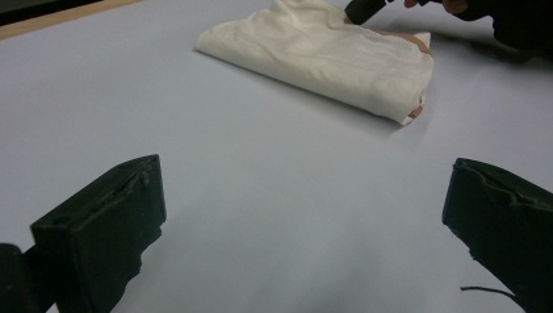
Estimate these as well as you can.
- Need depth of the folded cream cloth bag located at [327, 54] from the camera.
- 26.3 cm
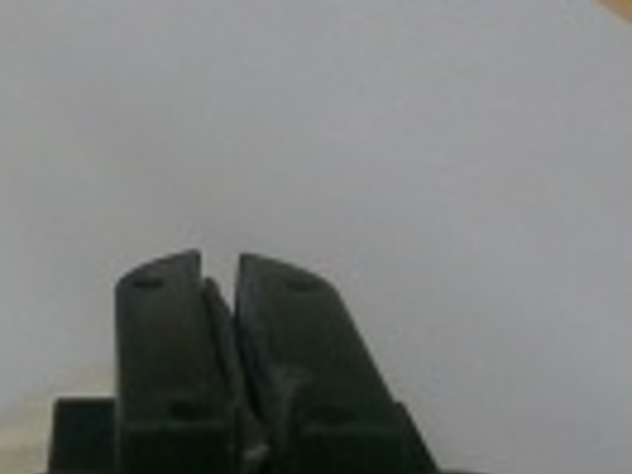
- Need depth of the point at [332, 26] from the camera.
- 26.5 cm
